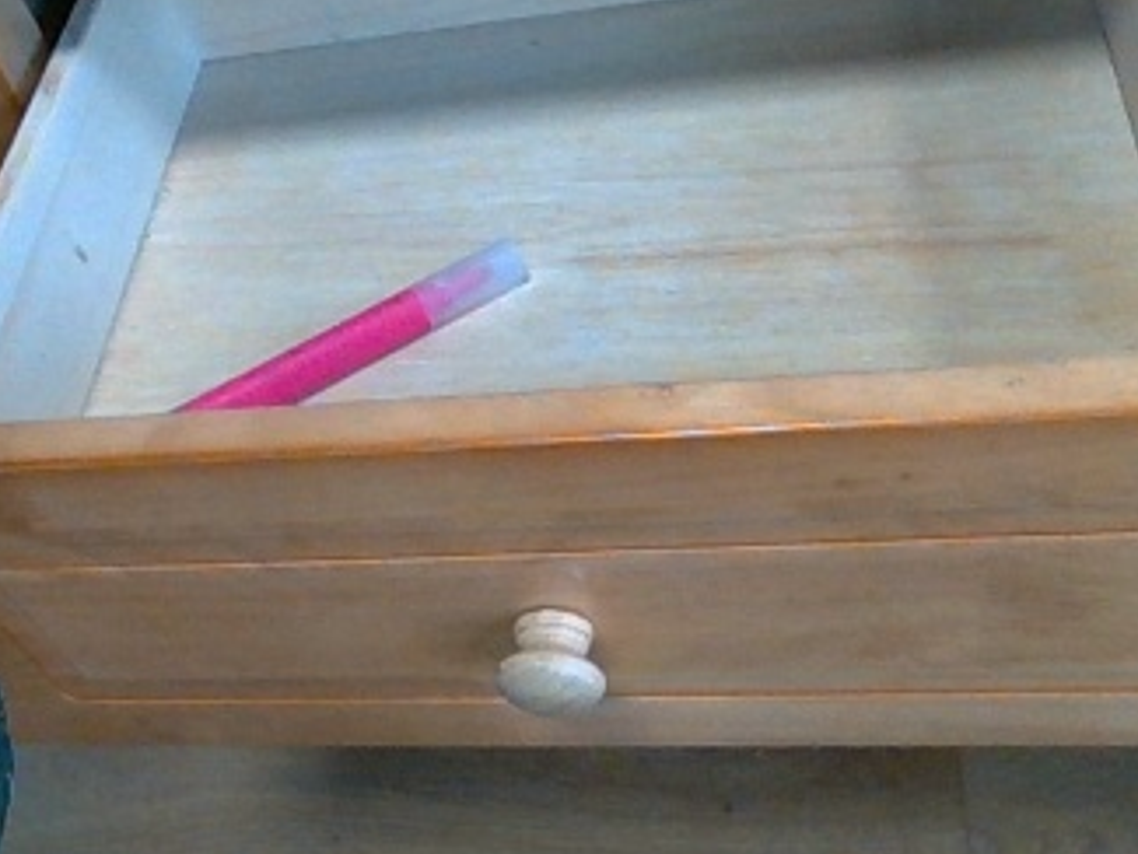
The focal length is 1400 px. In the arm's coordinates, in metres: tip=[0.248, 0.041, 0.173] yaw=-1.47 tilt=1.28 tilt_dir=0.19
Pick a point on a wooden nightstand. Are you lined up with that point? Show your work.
Wooden nightstand: at (985, 243)
Spot straight below the gripper: below the picture
Error right in the picture ≈ 0.100 m
Error up in the picture ≈ 0.264 m
Picture right, in the arm's axes = (cos(yaw), sin(yaw)) = (cos(-1.47), sin(-1.47)) = (0.101, -0.995)
Picture up, in the arm's axes = (-sin(yaw), cos(yaw)) = (0.995, 0.101)
Move = error right * picture right + error up * picture up = 0.100 * (0.101, -0.995) + 0.264 * (0.995, 0.101) = (0.273, -0.073) m
New position = tip + move = (0.248, 0.041) + (0.273, -0.073) = (0.521, -0.032) m
Distance to move = sqrt(0.273^2 + (-0.073)^2) = 0.283 m
Lined up (within 0.02 m)? 0.283 >= 0.02, so no
